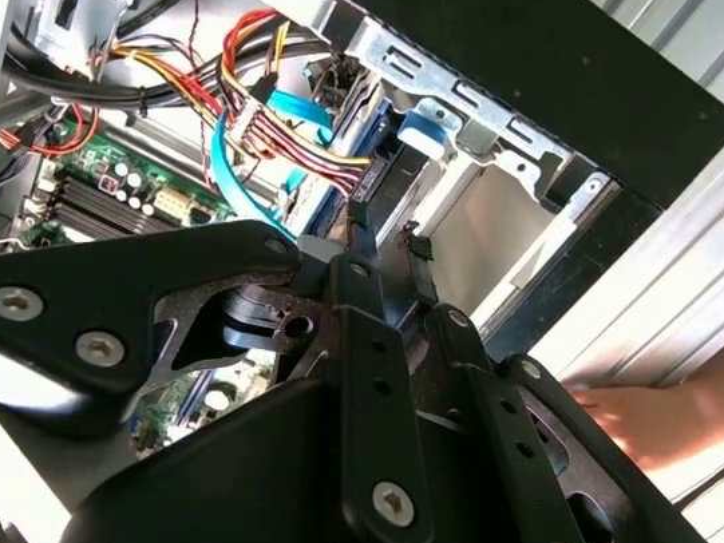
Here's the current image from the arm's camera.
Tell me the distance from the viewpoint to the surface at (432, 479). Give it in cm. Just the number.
7.9
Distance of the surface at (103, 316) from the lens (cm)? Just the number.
7.3
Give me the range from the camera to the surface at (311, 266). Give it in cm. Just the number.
12.1
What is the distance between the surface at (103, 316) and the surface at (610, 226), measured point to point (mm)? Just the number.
170
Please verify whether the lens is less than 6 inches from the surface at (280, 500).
Yes
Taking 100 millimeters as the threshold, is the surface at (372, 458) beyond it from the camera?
No
